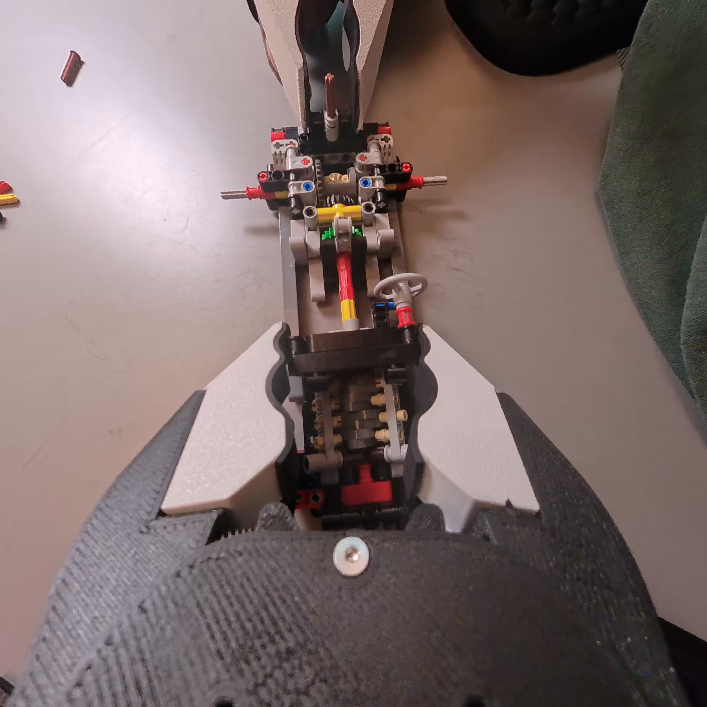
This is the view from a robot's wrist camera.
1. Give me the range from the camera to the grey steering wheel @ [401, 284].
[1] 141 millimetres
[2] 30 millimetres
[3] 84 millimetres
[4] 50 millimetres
[1]
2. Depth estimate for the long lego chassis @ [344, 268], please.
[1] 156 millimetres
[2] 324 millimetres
[1]
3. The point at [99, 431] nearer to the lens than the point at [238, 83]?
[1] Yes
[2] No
[1]
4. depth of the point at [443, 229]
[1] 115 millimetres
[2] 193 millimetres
[2]
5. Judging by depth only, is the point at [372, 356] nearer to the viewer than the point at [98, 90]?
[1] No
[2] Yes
[2]
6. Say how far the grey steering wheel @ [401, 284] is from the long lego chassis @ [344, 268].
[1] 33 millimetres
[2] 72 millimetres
[1]
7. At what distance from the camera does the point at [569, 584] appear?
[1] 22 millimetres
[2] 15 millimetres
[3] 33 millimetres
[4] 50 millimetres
[4]
